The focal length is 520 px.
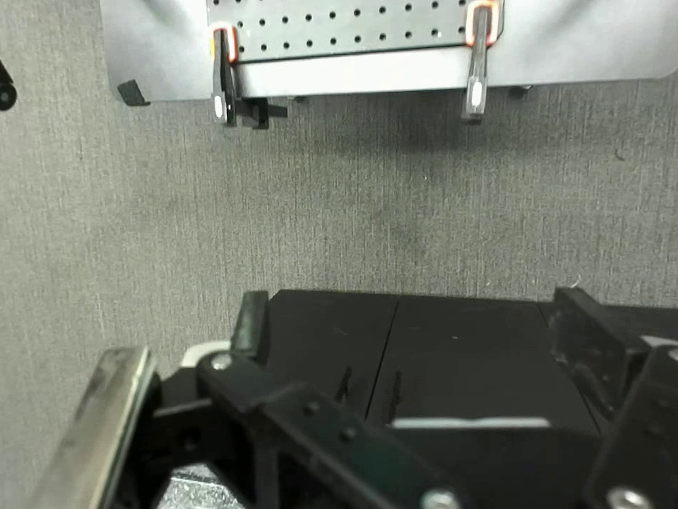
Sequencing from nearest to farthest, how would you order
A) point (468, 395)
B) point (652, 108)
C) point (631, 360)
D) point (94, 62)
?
point (631, 360), point (468, 395), point (652, 108), point (94, 62)

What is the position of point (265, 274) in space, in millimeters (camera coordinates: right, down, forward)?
(-212, 58, 1476)

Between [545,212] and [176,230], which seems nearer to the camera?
[545,212]

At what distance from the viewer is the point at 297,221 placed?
4.649 feet

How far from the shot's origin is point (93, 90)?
1.47m

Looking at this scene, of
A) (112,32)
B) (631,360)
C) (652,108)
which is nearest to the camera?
(631,360)

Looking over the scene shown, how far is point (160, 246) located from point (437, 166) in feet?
2.75

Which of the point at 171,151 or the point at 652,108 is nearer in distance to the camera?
the point at 652,108

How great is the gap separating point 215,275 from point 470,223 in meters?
0.74

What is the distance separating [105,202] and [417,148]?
0.94m

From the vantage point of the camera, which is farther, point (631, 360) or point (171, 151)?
point (171, 151)

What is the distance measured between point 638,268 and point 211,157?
3.693 feet

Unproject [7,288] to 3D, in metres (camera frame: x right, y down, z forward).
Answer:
(-1.124, 0.114, 1.718)

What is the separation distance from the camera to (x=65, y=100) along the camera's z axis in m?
1.50

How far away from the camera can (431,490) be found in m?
0.07

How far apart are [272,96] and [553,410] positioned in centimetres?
60.1

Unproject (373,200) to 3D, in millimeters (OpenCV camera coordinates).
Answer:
(88, -141, 1357)

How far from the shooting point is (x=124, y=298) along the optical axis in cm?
161.7

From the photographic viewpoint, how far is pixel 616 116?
3.937 ft

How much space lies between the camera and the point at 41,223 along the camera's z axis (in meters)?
1.62

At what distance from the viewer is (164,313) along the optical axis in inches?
62.77

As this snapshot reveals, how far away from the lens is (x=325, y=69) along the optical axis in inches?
22.11

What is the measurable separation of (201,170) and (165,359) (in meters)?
0.62
